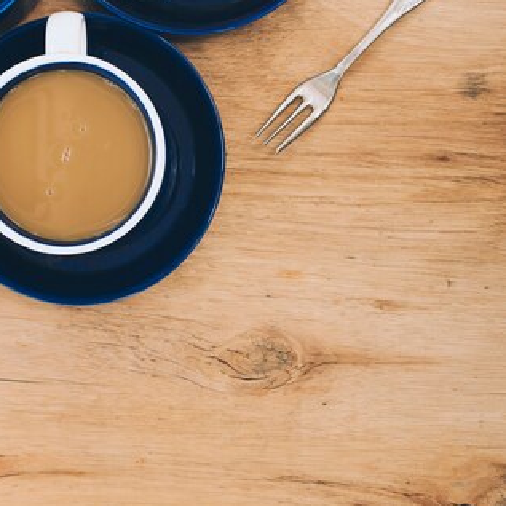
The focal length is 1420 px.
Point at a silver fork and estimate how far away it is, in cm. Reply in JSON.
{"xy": [401, 3], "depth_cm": 80.0}
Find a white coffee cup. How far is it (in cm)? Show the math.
Pixel: (55, 58)
Opposite edges: (48, 253), (71, 13)
Apparent size = √((71 − 48)² + (253 − 13)²) = 241 px
Real size ≈ 12.7 cm
Distance from the camera = focal length × real size ÷ apparent size = 1420 × 12.7 ÷ 241 = 74.8 cm
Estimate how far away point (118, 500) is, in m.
0.820
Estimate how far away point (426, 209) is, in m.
0.814
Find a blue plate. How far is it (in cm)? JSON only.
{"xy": [173, 197], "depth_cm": 79.6}
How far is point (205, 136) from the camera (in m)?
0.789
